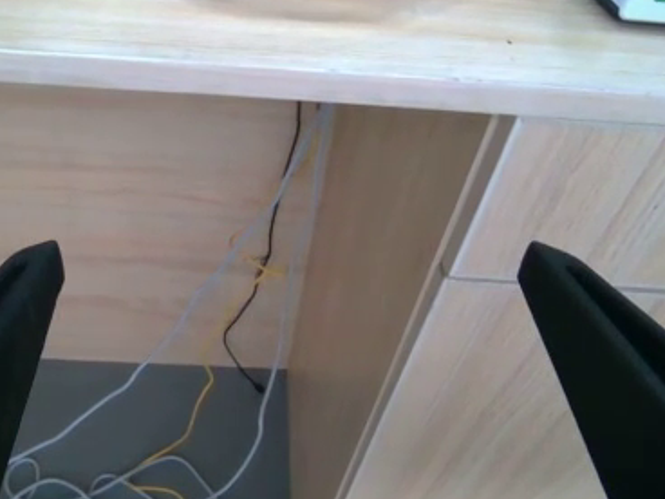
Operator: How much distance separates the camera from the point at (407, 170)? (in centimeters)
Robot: 53.9
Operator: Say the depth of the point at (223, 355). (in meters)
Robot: 1.272
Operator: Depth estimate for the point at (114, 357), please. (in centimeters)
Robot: 126.0
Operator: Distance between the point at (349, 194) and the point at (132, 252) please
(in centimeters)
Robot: 49.1
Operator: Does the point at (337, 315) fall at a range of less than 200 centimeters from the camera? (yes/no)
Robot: Yes
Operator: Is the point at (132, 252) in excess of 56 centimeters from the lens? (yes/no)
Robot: Yes
